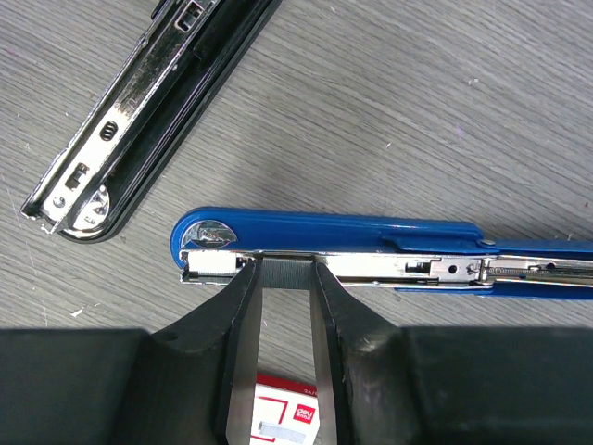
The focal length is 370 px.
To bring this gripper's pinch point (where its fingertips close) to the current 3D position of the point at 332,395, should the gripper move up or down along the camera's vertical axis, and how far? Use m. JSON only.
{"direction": "down", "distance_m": 0.017}

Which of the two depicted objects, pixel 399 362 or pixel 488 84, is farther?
pixel 488 84

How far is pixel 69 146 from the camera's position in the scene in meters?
0.147

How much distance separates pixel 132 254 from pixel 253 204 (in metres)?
0.068

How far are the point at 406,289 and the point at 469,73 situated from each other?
0.104 metres

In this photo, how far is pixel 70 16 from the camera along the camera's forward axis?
0.164m

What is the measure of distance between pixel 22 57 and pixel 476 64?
0.211m

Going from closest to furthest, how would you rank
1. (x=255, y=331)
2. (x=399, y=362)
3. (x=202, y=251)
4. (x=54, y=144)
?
(x=399, y=362) < (x=255, y=331) < (x=202, y=251) < (x=54, y=144)

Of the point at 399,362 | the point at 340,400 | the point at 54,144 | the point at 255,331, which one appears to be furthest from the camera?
the point at 54,144

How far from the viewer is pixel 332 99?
0.171 meters

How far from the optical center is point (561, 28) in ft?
0.536

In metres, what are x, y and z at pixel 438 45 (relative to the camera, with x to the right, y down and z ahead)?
(0.068, -0.083, 0.166)

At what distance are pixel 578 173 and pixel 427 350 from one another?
19.6 centimetres

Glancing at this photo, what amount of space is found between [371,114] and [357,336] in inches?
4.97

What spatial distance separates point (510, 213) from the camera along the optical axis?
0.181m

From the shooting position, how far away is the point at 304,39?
6.52 inches

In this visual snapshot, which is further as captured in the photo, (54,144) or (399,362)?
(54,144)

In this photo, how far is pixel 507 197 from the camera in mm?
180

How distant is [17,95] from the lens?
0.563ft

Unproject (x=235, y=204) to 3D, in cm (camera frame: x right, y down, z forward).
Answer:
(-2.8, -1.1, 18.2)

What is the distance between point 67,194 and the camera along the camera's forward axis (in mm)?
150

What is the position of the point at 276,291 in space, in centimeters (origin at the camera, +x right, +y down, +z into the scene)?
(-0.8, 3.4, 19.1)

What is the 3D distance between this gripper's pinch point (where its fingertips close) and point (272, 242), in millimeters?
30

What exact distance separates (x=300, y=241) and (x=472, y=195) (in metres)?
0.088

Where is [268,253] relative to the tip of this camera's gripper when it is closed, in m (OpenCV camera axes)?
(-0.008, -0.006, 0.005)

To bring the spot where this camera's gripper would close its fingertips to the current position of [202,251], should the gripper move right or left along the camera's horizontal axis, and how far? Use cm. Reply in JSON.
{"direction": "left", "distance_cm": 3.6}
